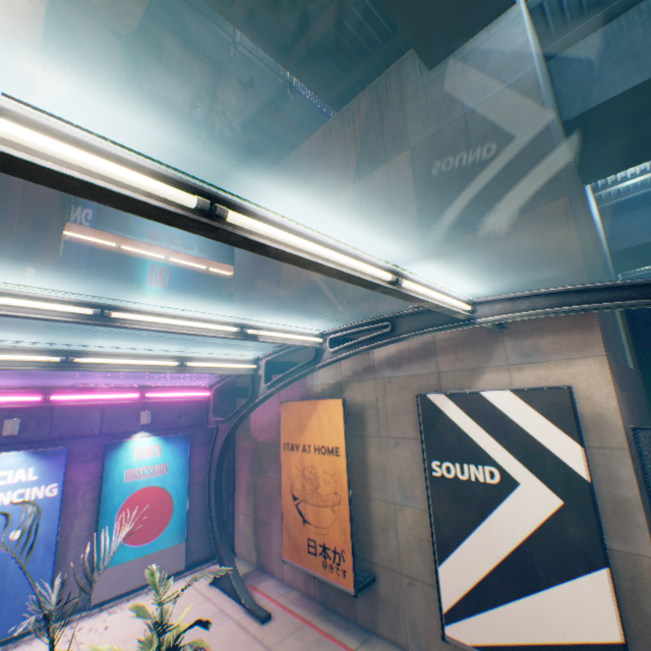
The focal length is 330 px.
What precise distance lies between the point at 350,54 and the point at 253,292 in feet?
28.3

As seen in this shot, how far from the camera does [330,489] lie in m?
8.25

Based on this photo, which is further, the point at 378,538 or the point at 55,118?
the point at 55,118

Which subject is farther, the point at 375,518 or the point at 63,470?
the point at 63,470

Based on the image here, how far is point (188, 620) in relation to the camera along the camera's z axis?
28.2 feet

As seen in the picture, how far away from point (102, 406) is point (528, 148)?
1330cm

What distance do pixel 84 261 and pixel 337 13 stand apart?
2938 centimetres

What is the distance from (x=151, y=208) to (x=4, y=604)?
11.8m

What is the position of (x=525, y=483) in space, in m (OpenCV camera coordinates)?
(3.27, 2.59, 5.32)

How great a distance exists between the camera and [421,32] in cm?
770

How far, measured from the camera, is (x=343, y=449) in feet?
26.6

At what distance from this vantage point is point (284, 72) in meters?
14.2

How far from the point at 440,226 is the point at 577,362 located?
409 centimetres

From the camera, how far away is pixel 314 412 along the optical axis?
8969 millimetres

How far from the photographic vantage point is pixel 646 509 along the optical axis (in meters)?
5.48

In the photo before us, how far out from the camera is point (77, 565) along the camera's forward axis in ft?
30.1

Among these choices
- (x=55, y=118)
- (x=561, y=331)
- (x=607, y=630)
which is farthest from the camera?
(x=55, y=118)

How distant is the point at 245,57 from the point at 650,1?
11.9 meters

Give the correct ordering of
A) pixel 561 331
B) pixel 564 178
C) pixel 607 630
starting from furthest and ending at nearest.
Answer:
pixel 564 178 → pixel 561 331 → pixel 607 630

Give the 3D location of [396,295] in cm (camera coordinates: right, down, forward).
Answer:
(87, -37, 402)

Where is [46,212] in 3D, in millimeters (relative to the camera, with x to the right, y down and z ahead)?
(-10636, -4320, 12398)

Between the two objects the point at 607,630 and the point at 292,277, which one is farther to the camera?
the point at 292,277

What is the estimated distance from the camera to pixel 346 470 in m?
7.96
